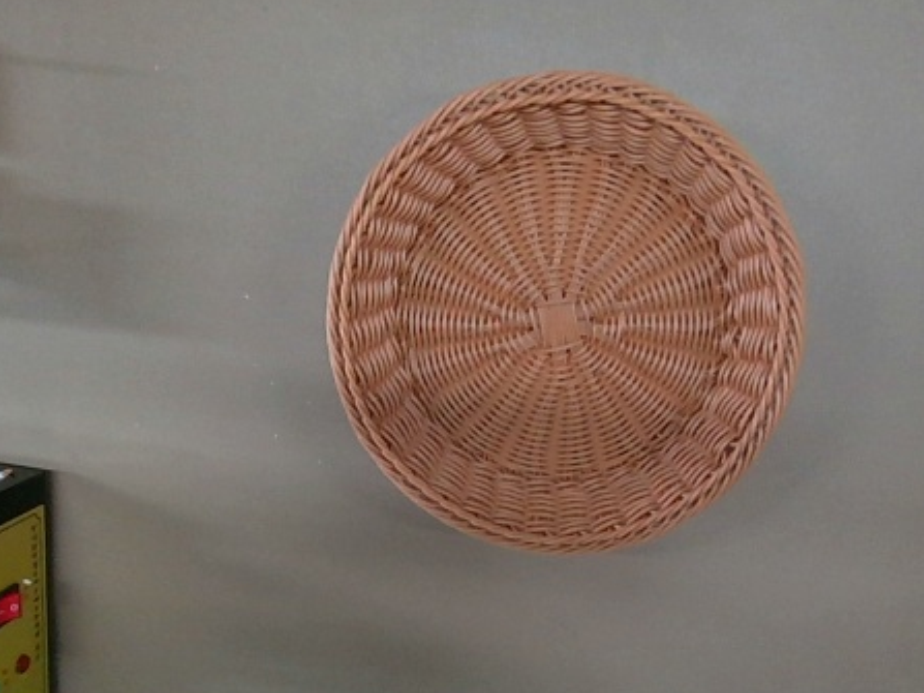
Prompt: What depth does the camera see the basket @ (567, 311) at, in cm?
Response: 53.2cm.

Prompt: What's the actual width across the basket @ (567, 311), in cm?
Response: 28.8cm.

